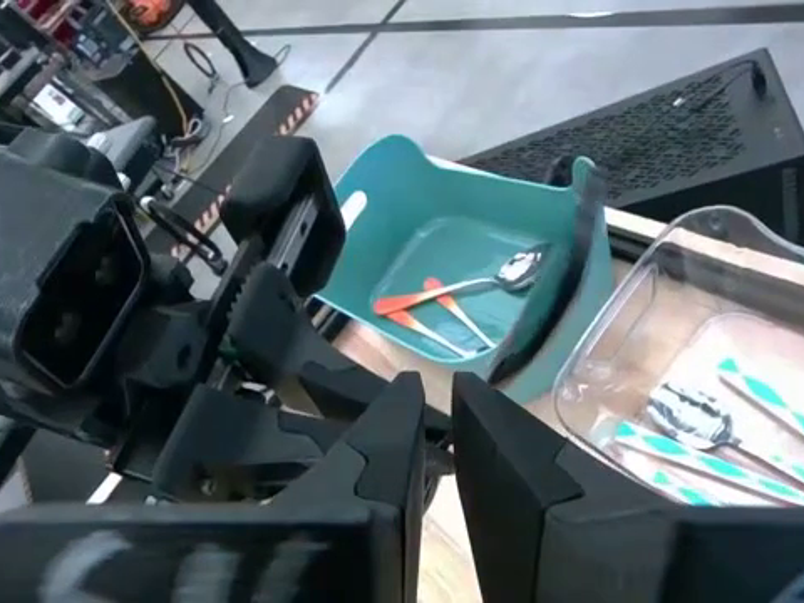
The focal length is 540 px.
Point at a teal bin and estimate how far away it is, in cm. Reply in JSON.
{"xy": [441, 218], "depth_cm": 59.4}
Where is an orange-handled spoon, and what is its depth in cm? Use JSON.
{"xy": [434, 283], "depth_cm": 56.2}
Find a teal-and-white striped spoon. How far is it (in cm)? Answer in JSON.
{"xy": [746, 382], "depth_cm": 35.2}
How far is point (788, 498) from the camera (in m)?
0.309
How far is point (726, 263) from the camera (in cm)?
38.7
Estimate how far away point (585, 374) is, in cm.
39.7
